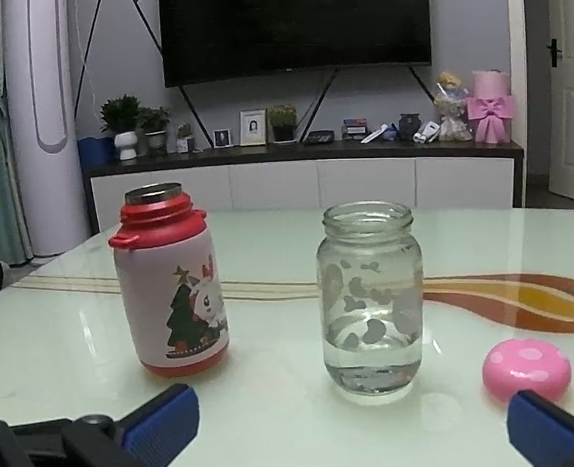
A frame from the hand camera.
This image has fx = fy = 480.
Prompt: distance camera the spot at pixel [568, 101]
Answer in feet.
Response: Roughly 7.5 ft from the viewpoint.

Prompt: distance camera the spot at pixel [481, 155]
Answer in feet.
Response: Roughly 5.3 ft from the viewpoint.

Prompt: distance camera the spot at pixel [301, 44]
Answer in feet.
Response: Roughly 6.2 ft from the viewpoint.

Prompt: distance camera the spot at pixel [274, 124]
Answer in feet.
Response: Roughly 6.8 ft from the viewpoint.

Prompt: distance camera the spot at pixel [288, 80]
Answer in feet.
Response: Roughly 6.7 ft from the viewpoint.

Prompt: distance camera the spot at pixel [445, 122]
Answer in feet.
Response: Roughly 6.0 ft from the viewpoint.

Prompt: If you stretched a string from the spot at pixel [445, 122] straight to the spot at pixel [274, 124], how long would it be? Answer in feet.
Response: Roughly 2.4 ft.

